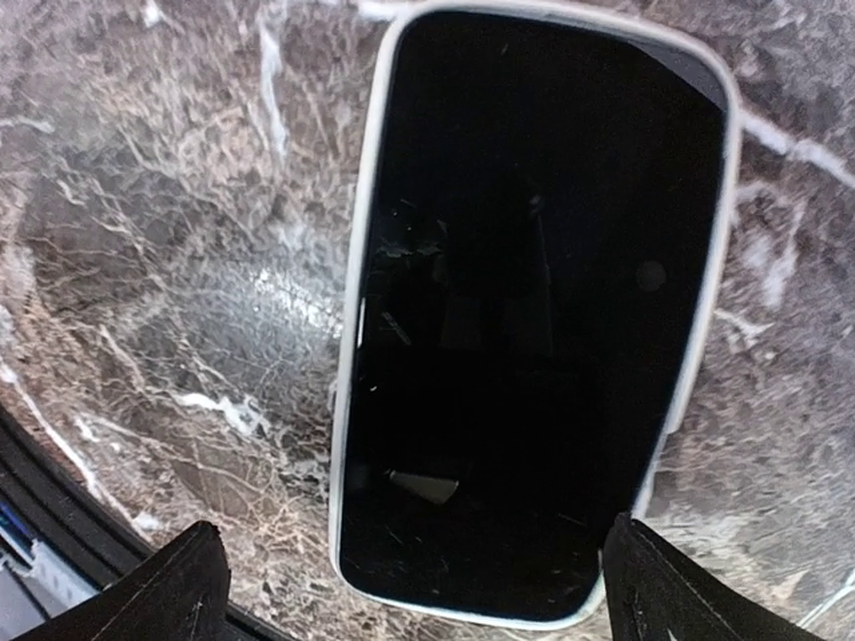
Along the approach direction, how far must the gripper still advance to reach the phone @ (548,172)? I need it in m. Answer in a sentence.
Measured along the approach axis, the fingertips are short of the phone by 0.025 metres.
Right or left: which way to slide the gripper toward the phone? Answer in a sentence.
In the photo, the phone is found to the right of the gripper.
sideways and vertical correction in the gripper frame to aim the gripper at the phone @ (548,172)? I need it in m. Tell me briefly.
Shift 0.025 metres right and 0.077 metres up.
